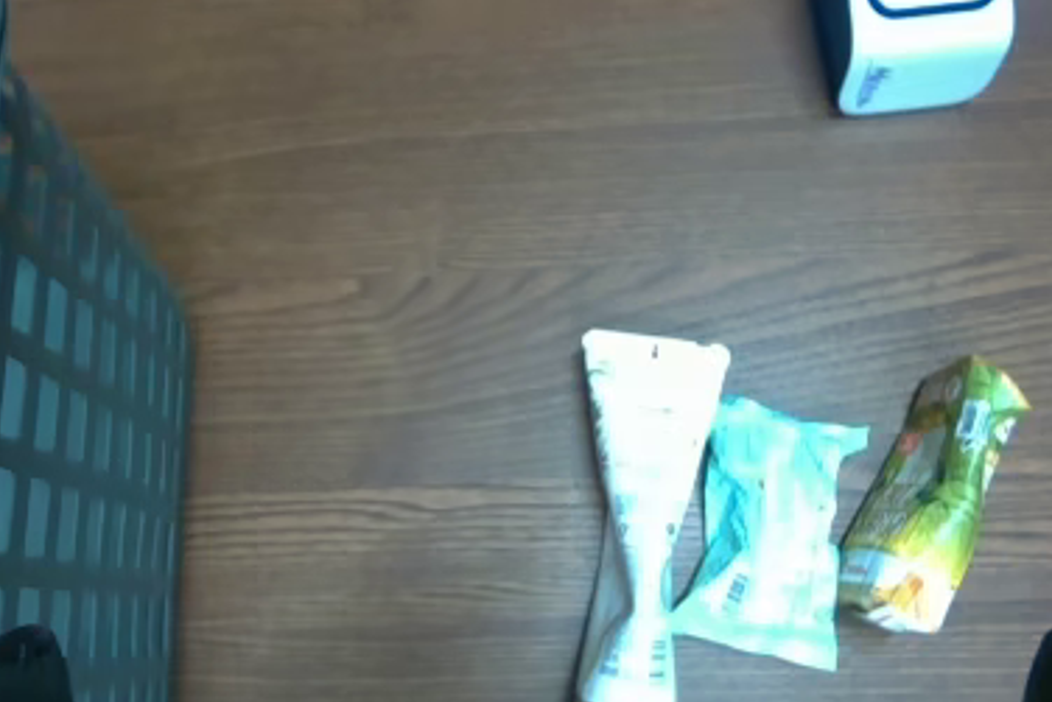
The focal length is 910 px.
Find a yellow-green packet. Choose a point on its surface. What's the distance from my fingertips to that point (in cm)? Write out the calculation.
Where the fingertips would meet: pixel (520, 679), depth ≈ 9.5 cm
Yellow-green packet: pixel (913, 527), depth ≈ 42.3 cm
Forward = object depth − fingertip depth = 42.3 − 9.5 = 32.8 cm
Right of the fingertips ≈ 18.0 cm
Down from the fingertips ≈ 4.5 cm
Straight-line distance = √(forward² + right² + down²) = √(32.8² + 18.0² + 4.5²) = 37.7 cm
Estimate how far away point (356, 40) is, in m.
0.572
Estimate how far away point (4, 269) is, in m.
0.289
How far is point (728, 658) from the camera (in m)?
0.463
